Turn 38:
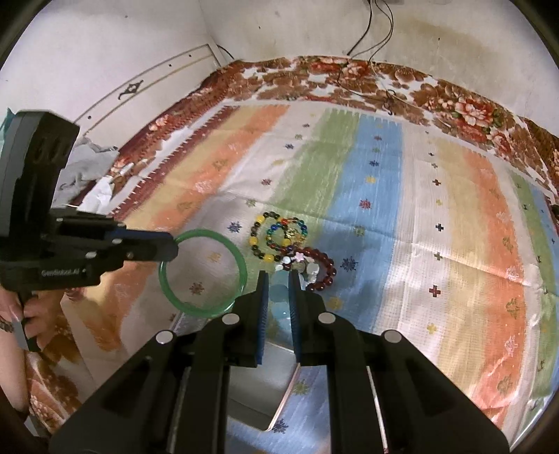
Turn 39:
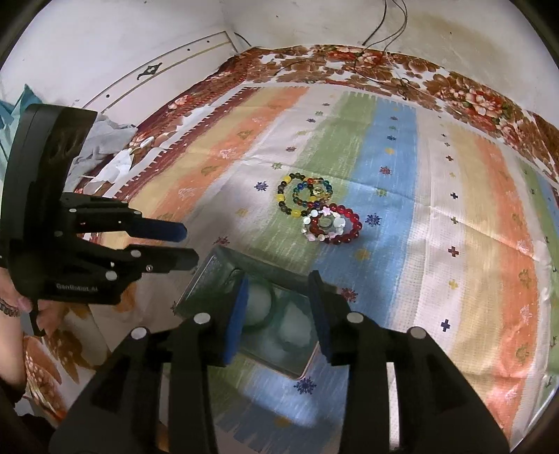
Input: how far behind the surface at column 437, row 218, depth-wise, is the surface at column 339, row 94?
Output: 272mm
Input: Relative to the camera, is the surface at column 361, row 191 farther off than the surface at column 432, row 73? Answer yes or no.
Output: no
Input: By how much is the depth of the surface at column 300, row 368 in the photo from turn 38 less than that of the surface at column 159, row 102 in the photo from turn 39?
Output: 551mm
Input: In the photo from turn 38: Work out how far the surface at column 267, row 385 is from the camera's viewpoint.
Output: 206mm
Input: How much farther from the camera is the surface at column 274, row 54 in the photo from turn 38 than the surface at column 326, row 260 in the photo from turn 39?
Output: 617mm
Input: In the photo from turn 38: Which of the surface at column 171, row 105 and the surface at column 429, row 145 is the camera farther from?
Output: the surface at column 171, row 105
